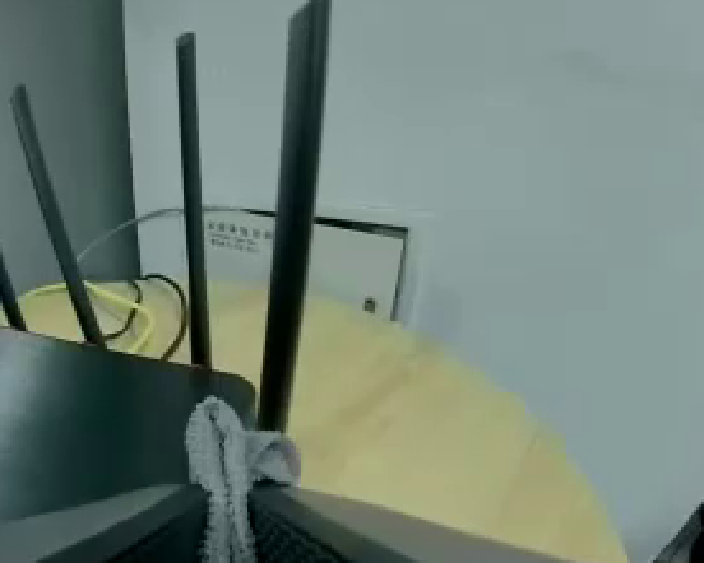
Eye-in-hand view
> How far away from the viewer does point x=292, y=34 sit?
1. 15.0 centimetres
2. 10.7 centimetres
2
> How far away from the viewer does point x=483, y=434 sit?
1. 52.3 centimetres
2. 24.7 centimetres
2
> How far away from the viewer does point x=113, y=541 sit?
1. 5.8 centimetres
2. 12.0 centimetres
1
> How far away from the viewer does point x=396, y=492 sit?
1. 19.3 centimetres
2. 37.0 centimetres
1
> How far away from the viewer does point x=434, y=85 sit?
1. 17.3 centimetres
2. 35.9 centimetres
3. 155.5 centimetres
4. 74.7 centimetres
2
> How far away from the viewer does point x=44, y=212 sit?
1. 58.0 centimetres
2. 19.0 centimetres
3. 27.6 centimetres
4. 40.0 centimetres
2
